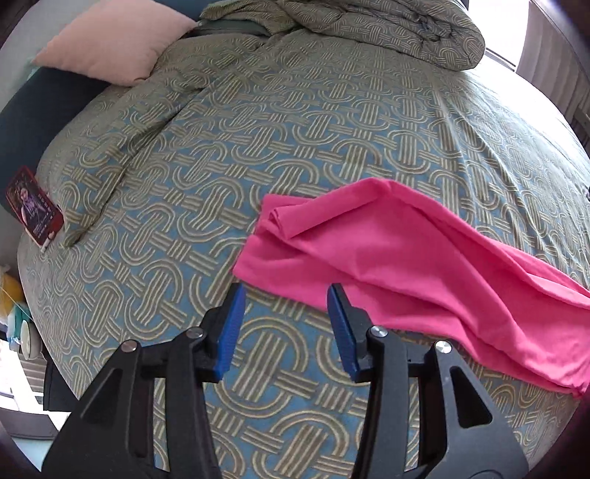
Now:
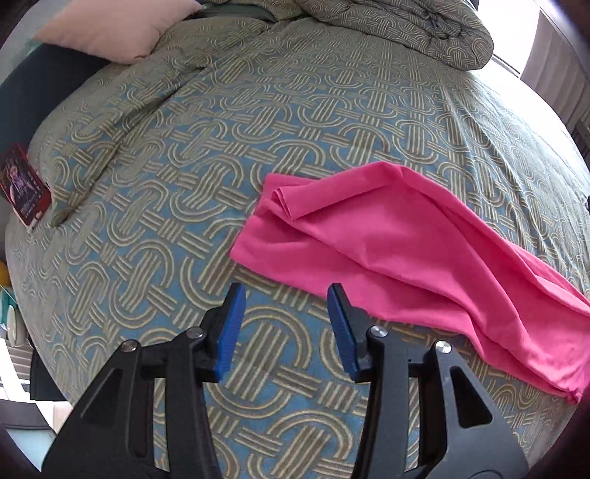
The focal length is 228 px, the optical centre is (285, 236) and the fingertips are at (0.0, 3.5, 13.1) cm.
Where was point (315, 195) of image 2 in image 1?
[310, 214]
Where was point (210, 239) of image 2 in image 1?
[214, 257]
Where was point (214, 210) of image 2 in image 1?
[217, 231]
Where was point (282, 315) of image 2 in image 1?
[281, 325]
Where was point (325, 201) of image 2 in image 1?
[319, 219]
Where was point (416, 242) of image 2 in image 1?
[406, 252]
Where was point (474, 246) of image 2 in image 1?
[464, 253]
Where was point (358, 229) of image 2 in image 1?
[350, 244]
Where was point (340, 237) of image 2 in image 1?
[333, 253]
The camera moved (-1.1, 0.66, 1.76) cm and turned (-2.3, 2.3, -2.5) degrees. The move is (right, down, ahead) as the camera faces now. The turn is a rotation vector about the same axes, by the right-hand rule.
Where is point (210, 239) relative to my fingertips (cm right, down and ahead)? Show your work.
Match in image 1: (214, 257)
Lens distortion: small
With the camera's turn undone = (214, 257) rotated by (2.3, -2.3, 2.5) degrees = (203, 245)
Shift in x = 203 - 210 = -7 px, too small to triangulate
Depth ~ 19.1 cm
Right of the camera ~ -6.6 cm
Down from the camera ~ 0.2 cm
From the fingertips = (right, down, depth) - fingertips = (-6.6, 0.2, 19.1) - (0.0, 3.5, 13.1) = (-6.6, -3.3, 6.0) cm
Between the fingers? no
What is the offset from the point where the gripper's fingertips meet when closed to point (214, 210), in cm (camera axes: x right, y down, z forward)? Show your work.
Match in image 1: (217, 231)
Lens distortion: small
With the camera's turn undone = (217, 231) rotated by (2.3, -2.3, 2.5) degrees = (207, 218)
Shift in y = 218 - 210 = 8 px, too small to triangulate
Depth ~ 20.4 cm
Right of the camera ~ -6.7 cm
Down from the camera ~ -2.4 cm
From the fingertips = (right, down, depth) - fingertips = (-6.7, -2.4, 20.4) - (0.0, 3.5, 13.1) = (-6.7, -5.9, 7.3) cm
Between the fingers? no
